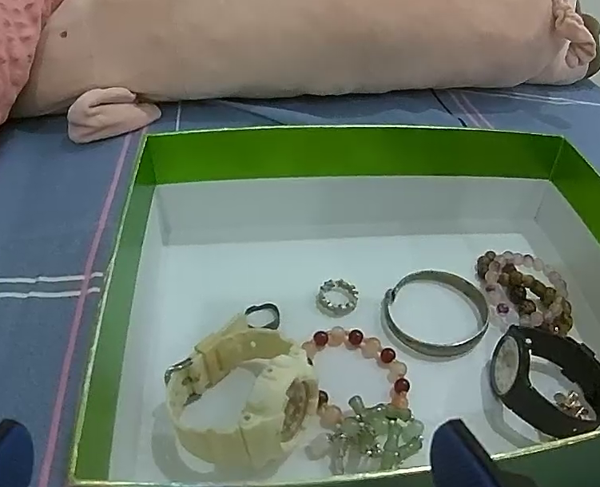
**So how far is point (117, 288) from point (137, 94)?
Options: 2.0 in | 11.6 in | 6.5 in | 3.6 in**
11.6 in

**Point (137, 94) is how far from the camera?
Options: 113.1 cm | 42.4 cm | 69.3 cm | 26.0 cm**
42.4 cm

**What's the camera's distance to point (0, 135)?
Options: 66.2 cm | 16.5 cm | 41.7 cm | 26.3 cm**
41.7 cm

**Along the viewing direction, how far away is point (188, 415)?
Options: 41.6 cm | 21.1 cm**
21.1 cm

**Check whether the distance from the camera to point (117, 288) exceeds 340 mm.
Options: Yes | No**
No

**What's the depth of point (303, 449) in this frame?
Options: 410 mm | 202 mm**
202 mm

